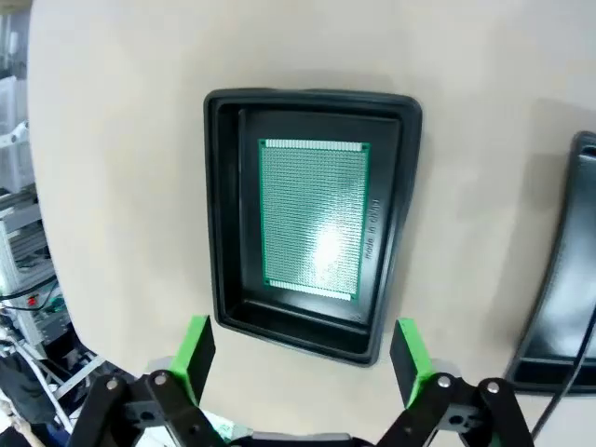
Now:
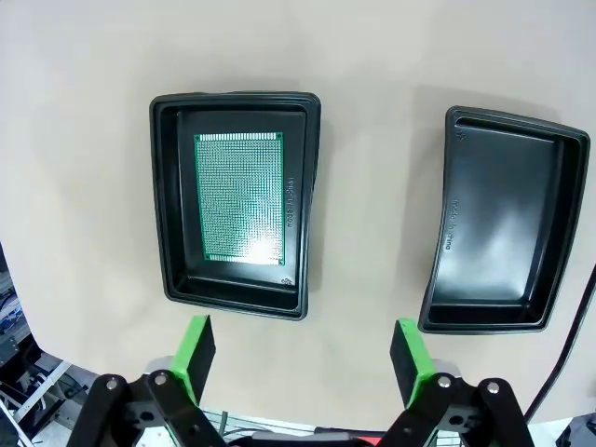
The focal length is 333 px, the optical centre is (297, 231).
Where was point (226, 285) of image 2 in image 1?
[286, 316]
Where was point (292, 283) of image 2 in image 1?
[365, 323]
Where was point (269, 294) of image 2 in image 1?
[336, 332]
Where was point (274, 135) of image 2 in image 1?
[358, 146]
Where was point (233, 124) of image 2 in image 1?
[308, 129]
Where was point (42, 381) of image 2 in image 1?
[89, 360]
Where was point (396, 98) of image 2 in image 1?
[510, 111]
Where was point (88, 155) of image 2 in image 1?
[137, 152]
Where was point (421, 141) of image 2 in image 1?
[536, 168]
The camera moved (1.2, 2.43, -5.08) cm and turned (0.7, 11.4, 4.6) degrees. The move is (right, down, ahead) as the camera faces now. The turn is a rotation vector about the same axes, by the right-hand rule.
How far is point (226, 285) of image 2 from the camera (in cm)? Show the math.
Match in image 1: (286, 316)
Lens distortion: small
Without the rotation = (286, 316) rotated by (-0.7, -11.4, -4.6) degrees = (226, 326)
Parallax in y = 326 - 285 = 41 px
Pixels from centre = 326 - 231 = 95 px
Depth = (focal length × move down - pixels from centre × move ahead) / parallax = (333 × 2.43 - 95 × (-5.08)) / 41 = (809.19 - (-482.6)) / 41 = 1291.79 / 41 = 31.5 cm
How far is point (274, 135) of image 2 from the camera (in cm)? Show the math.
Match in image 1: (358, 146)
Lens distortion: small
Without the rotation = (358, 146) rotated by (-0.7, -11.4, -4.6) degrees = (284, 150)
Parallax in y = 150 - 135 = 15 px
Pixels from centre = 150 - 231 = -81 px
Depth = (focal length × move down - pixels from centre × move ahead) / parallax = (333 × 2.43 - (-81) × (-5.08)) / 15 = (809.19 - 411.48) / 15 = 397.71 / 15 = 26.5 cm
